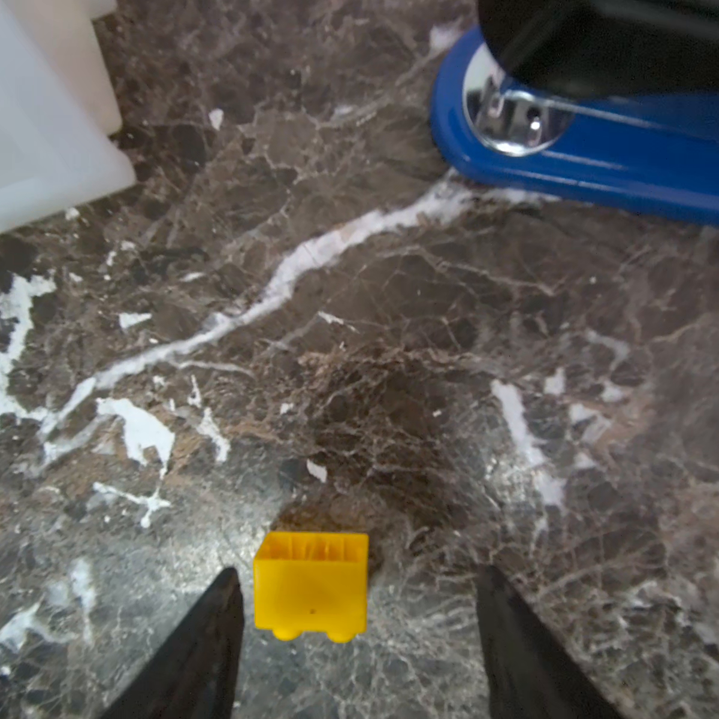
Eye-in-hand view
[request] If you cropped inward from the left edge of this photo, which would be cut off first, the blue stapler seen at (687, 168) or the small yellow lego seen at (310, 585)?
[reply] The small yellow lego
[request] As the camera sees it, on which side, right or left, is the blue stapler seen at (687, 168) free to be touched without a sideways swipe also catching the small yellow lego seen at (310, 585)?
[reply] Right
